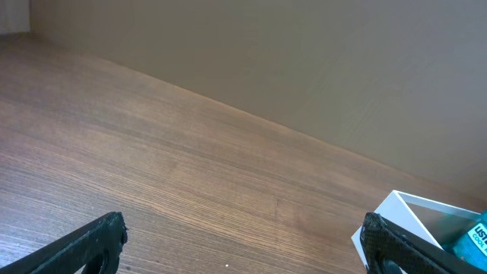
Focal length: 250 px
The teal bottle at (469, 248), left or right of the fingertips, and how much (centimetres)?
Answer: right by 31.6 centimetres
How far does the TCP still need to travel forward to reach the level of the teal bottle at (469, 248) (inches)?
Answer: 6.7 inches
